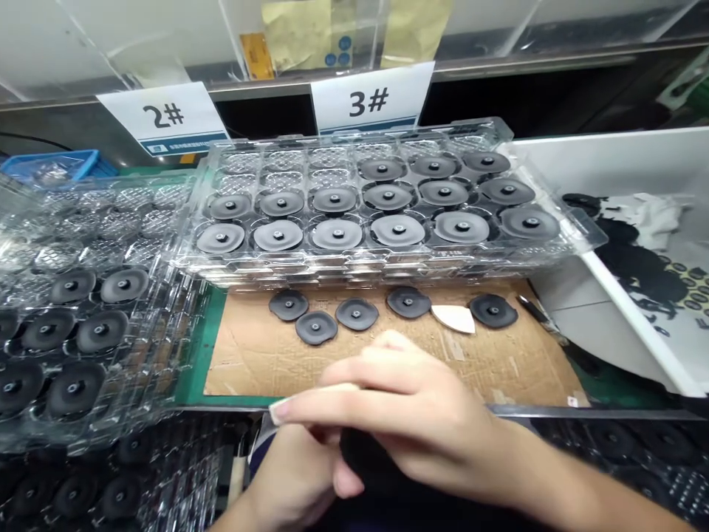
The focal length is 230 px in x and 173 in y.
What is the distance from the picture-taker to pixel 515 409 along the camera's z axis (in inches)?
13.38

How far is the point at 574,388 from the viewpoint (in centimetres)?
35.7

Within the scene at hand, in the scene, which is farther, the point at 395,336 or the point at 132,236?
the point at 132,236

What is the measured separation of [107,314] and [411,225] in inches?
15.72

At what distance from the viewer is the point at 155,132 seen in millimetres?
424

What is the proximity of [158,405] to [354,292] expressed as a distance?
1.082 feet

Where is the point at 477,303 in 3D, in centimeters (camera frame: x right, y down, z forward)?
(18.1, 7.7, 39.1)

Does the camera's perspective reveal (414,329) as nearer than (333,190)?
No

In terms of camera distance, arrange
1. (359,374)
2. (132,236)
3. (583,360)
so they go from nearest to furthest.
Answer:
(359,374) → (132,236) → (583,360)

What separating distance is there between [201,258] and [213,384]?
238 millimetres

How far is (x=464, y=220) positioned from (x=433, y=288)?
164 mm

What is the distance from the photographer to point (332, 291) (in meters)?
0.39

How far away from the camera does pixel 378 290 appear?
0.40 metres

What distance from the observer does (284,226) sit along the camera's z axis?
0.29 meters

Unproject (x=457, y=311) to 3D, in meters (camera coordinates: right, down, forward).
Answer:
(0.150, 0.092, 0.383)

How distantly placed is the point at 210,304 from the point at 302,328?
0.576 feet

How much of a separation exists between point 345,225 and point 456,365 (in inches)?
11.87

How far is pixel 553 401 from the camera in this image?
34.9 centimetres

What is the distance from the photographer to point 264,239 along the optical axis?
27.4 centimetres

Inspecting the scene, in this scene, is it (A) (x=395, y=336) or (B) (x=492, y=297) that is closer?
(A) (x=395, y=336)

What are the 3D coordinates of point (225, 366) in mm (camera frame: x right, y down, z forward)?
(-191, 199, 309)

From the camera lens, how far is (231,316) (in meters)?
0.35

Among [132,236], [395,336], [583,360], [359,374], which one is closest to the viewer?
[359,374]
